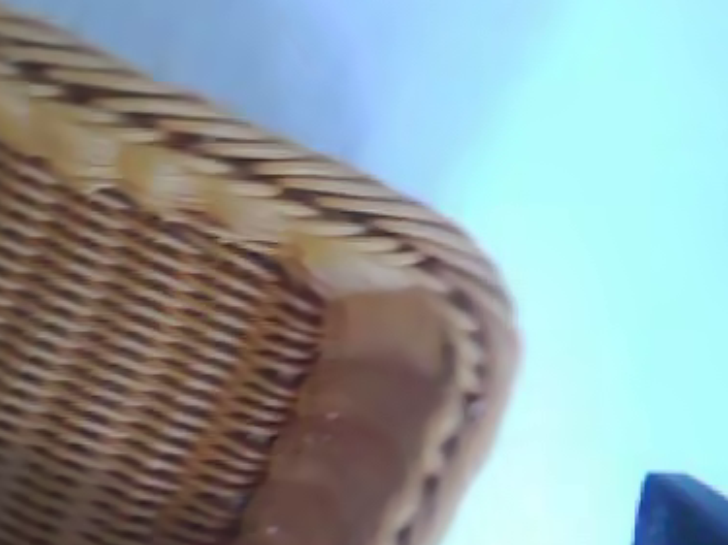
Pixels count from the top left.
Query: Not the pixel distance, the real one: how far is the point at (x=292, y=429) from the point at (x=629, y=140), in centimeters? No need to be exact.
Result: 13
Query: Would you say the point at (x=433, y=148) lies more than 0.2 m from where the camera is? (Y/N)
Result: Y
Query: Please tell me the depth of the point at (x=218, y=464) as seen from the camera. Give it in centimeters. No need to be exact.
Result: 28
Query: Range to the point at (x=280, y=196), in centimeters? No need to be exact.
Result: 20
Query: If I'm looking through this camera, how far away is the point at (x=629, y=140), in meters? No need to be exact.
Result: 0.29
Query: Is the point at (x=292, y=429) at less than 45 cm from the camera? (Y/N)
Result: Y
